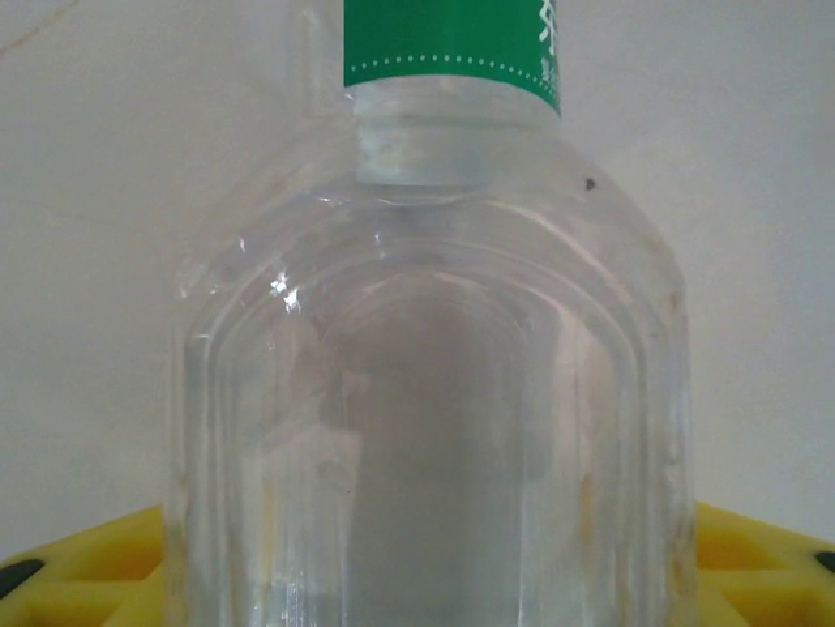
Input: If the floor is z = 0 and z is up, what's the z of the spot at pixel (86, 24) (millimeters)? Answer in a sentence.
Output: It's 0 mm up.
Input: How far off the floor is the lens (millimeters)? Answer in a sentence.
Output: It's 106 mm up.
